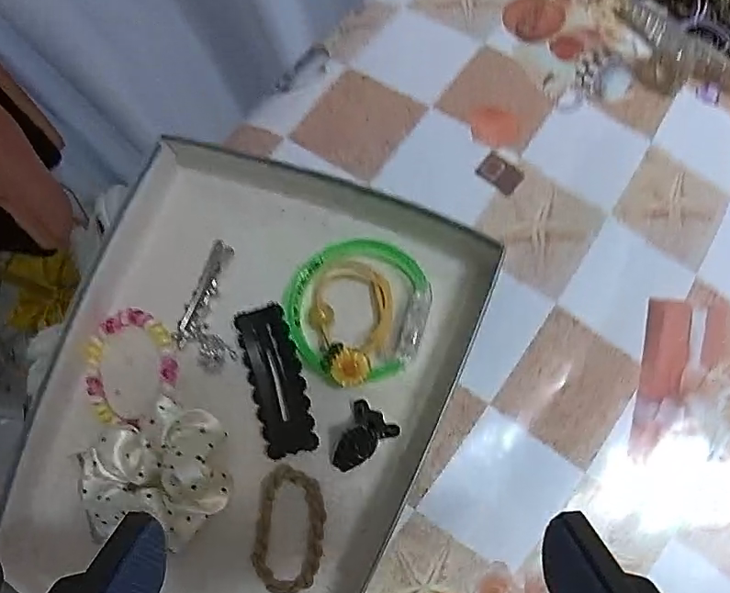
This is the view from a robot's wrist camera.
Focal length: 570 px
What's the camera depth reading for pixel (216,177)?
Depth: 13.4 inches.
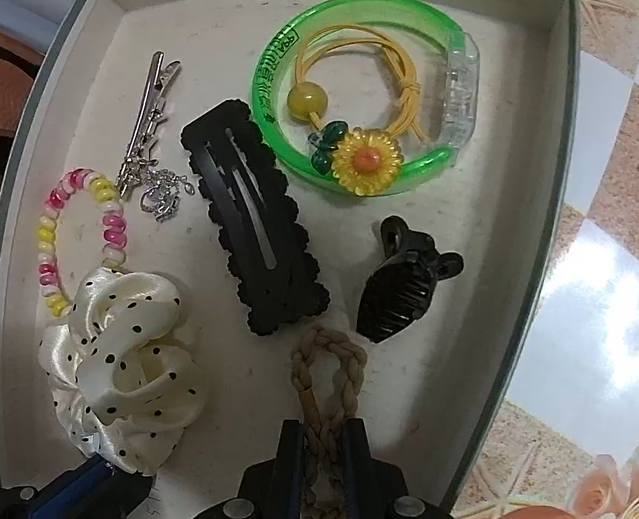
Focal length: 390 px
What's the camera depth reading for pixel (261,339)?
Depth: 5.1 inches.
